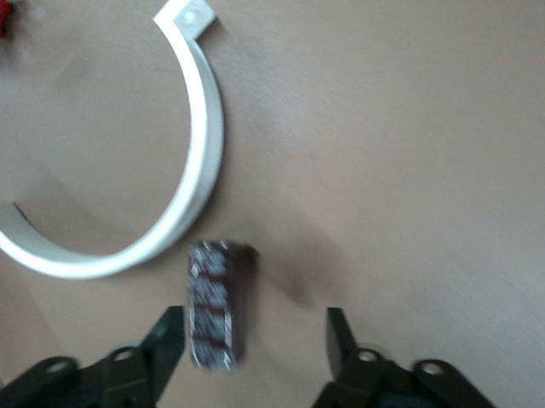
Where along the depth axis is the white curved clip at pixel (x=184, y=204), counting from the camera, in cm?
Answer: 17.1
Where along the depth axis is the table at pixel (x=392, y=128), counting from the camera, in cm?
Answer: 16.8
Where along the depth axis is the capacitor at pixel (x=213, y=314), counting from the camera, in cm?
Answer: 16.4
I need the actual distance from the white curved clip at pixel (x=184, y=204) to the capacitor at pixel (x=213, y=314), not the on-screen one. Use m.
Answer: 0.058
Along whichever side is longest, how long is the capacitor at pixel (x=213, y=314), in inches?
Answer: 2.5
